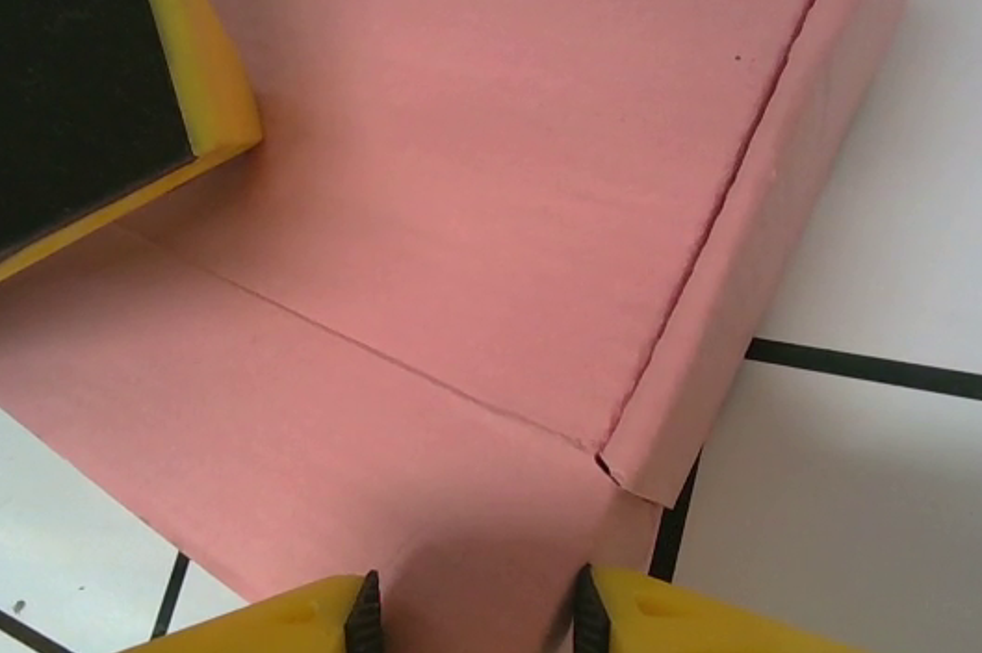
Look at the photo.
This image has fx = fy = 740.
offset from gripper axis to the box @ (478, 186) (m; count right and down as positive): 0.000, -0.045
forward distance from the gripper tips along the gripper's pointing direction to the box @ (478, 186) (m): 0.038
